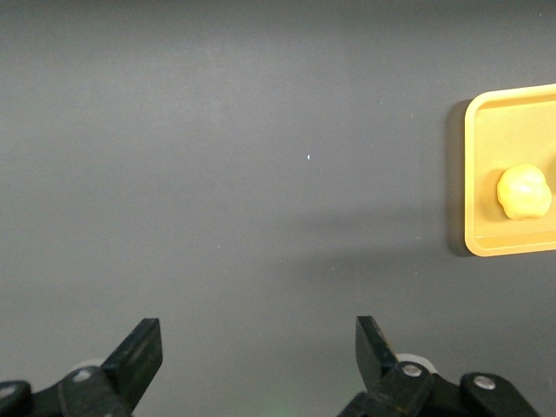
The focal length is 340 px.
the spot at pixel (x=295, y=36) camera depth - 51.7 cm.
depth at the spot at pixel (x=355, y=262) - 59.5 cm.
range to the spot at pixel (x=95, y=398) - 9.4 cm.
measured distance the spot at pixel (x=373, y=261) to the spot at pixel (x=324, y=254) - 8.7 cm.
the spot at pixel (x=78, y=196) camera distance - 57.7 cm.
range to the spot at pixel (x=215, y=327) - 62.7 cm.
straight-line distance the spot at pixel (x=355, y=262) to the spot at pixel (x=295, y=36) - 38.4 cm.
depth of the spot at pixel (x=324, y=254) - 59.2 cm.
